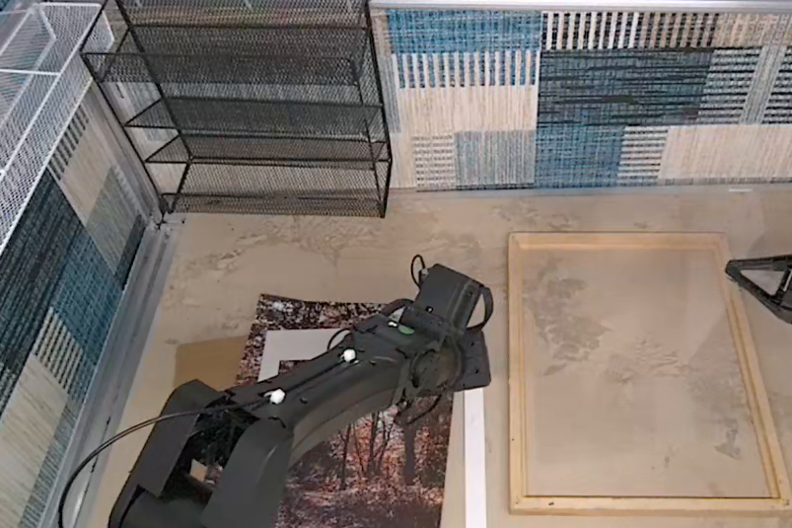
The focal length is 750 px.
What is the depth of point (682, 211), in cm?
121.8
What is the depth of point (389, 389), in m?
0.656
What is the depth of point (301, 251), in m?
1.164
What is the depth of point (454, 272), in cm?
75.6
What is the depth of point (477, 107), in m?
1.154
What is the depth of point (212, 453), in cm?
53.9
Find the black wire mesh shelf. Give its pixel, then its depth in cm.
(239, 103), 112.7 cm
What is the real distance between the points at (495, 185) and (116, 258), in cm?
61.1
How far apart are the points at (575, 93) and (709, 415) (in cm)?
50.9
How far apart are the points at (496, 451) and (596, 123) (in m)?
0.537
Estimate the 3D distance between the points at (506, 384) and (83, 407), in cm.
59.8
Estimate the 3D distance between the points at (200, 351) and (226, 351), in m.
0.036
